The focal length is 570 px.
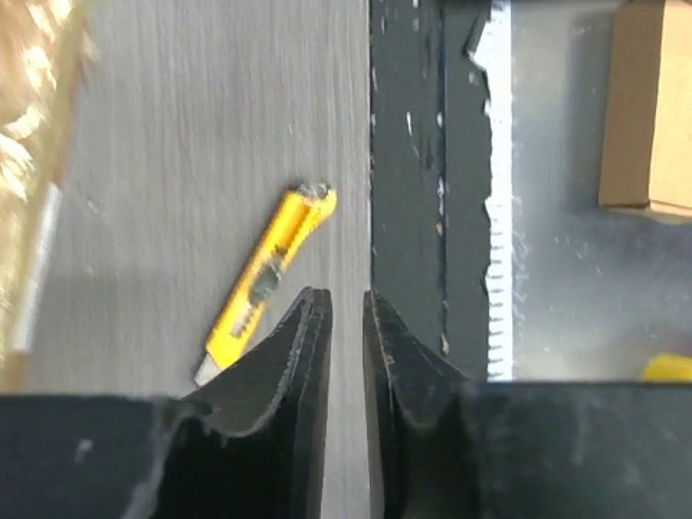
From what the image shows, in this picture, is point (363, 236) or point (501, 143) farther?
point (501, 143)

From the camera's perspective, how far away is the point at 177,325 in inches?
12.92

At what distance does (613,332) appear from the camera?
50.5cm

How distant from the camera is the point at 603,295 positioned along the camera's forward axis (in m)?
0.496

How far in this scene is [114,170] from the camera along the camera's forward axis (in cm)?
30.7

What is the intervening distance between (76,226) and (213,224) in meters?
0.073

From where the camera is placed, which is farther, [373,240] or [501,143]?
[501,143]

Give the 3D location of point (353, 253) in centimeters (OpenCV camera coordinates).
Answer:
(0.5, -0.4, 37.9)

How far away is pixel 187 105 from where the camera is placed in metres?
0.323

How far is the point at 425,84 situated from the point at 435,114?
23mm

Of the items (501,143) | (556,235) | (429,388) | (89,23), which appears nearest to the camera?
(429,388)

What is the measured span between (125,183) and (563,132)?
1.135 ft

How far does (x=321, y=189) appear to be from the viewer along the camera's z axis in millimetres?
366

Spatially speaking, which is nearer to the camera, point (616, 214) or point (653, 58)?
point (653, 58)

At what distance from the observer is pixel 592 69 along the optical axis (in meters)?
0.478

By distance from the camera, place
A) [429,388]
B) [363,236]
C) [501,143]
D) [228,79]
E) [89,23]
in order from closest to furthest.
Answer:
[429,388] < [89,23] < [228,79] < [363,236] < [501,143]

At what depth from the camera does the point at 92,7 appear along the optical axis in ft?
0.971

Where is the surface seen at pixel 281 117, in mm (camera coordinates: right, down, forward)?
(-40, -89, 350)

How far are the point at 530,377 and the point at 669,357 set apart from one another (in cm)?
17.2

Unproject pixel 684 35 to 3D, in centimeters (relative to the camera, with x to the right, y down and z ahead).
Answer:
(28.2, -18.7, 45.3)

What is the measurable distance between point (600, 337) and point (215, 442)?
515 millimetres

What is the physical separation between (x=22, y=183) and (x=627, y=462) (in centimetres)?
24.5

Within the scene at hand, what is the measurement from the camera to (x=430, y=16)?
399 millimetres
